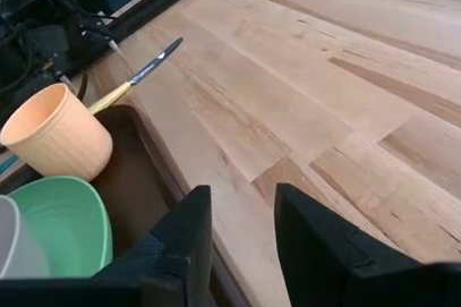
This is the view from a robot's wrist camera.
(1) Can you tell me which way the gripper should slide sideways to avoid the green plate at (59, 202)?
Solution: Right
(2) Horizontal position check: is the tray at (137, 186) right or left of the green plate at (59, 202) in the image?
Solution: Right
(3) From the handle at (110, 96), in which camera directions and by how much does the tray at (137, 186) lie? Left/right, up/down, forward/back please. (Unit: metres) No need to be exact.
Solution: 0.07 m to the right, 0.10 m down and 0.16 m back
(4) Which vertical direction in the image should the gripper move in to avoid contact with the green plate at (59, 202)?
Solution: Up
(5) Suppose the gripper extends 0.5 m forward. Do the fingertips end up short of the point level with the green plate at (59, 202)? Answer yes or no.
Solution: No
